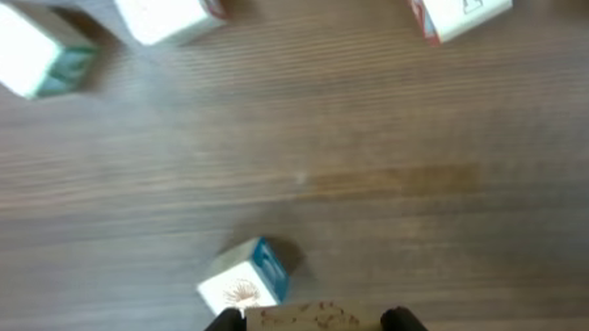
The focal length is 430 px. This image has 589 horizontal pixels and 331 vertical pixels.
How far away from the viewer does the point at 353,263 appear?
22.7cm

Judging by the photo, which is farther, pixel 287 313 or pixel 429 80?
pixel 429 80

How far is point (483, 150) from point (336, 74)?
81mm

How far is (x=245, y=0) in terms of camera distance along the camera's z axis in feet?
0.661

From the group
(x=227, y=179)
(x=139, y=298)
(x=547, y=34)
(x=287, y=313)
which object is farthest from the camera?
(x=139, y=298)

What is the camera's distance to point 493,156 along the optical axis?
203 millimetres

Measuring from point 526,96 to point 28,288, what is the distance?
0.970ft

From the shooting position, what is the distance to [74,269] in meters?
0.253

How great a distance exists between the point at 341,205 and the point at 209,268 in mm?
78

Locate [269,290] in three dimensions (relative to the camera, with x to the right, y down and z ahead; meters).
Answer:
(-0.012, 0.061, 0.207)

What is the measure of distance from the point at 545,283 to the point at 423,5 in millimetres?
158

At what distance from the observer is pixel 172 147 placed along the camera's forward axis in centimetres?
22.5

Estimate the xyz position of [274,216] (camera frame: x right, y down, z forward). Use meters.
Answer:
(-0.010, 0.027, 0.227)

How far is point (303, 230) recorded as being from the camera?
0.227 meters

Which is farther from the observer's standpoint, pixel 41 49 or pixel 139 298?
pixel 139 298

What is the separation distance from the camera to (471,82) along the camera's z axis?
0.643ft

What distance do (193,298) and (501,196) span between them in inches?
7.00

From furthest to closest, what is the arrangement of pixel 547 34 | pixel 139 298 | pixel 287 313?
1. pixel 139 298
2. pixel 547 34
3. pixel 287 313

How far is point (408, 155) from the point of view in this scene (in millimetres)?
209

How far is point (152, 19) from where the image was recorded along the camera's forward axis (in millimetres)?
180

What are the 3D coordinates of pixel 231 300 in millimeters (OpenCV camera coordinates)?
(-31, 66, 209)

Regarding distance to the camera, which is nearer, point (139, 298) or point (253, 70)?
point (253, 70)

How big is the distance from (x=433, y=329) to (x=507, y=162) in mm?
101
